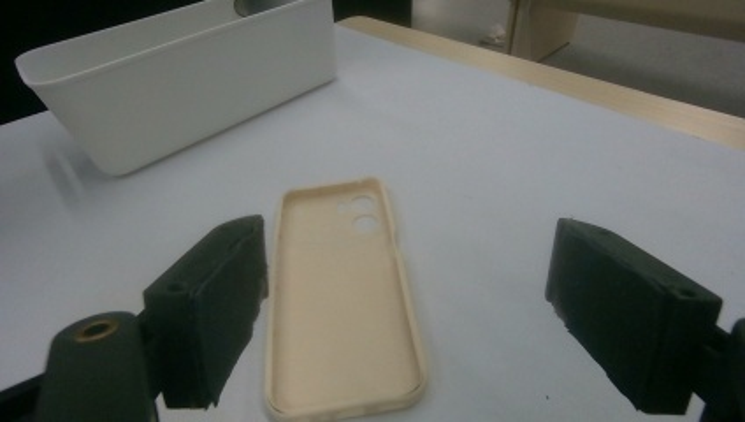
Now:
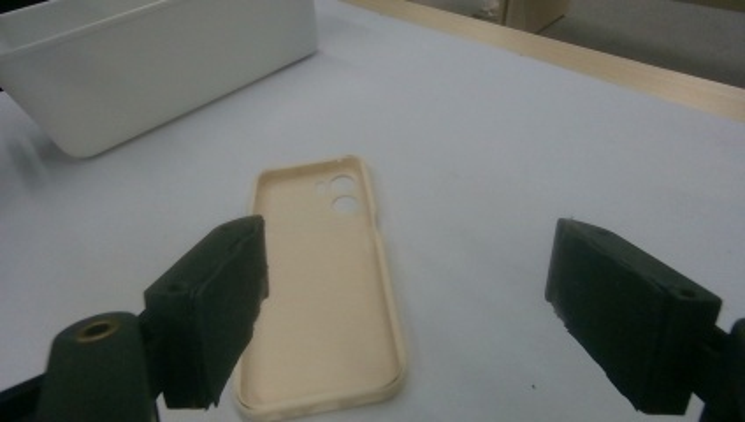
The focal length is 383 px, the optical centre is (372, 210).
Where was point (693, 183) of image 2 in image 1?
[696, 208]
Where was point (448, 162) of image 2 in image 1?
[463, 185]
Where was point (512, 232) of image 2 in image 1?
[524, 252]
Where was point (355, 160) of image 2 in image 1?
[375, 182]
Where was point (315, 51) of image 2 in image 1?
[334, 78]
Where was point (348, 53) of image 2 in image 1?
[365, 80]
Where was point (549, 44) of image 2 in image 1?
[556, 74]
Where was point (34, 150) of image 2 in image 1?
[71, 167]
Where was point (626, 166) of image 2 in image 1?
[632, 190]
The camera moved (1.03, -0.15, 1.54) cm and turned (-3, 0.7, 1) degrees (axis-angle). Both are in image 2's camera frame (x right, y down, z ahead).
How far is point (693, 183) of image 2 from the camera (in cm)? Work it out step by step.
Same point in image 1: (696, 208)
Lens distortion: small
With the camera's turn undone = (696, 208) rotated by (3, -0.7, -1) degrees = (688, 182)
Parallax in x = 688 - 693 = -5 px, too small to triangulate
Estimated depth ~ 24.5 cm
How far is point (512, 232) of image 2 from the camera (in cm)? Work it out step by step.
Same point in image 1: (524, 252)
Lens distortion: small
With the camera's turn undone = (524, 252) rotated by (3, -0.7, -1) degrees = (519, 229)
Parallax in x = 519 - 512 = 7 px, too small to triangulate
Estimated depth ~ 23.1 cm
